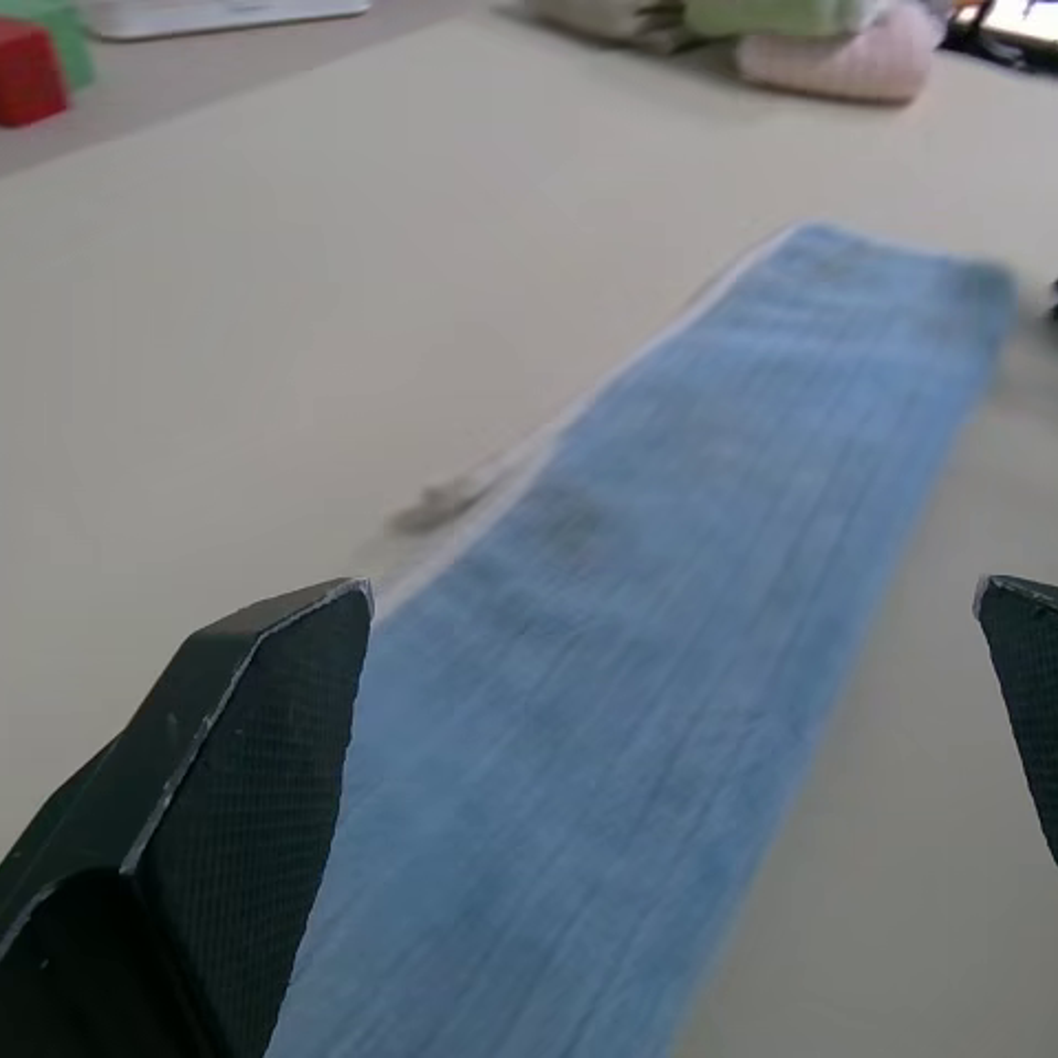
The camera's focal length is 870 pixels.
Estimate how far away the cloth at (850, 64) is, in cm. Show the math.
True span ≈ 11.9 cm
Edge pixels: (763, 83), (938, 45)
Apparent span = √((938 - 763)² + (83 - 45)²) = 179 px
Distance = focal length × true span / apparent span = 870 × 11.9 / 179 = 57.8 cm
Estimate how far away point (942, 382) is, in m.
0.320
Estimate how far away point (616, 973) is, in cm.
15.2
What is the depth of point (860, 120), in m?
0.560
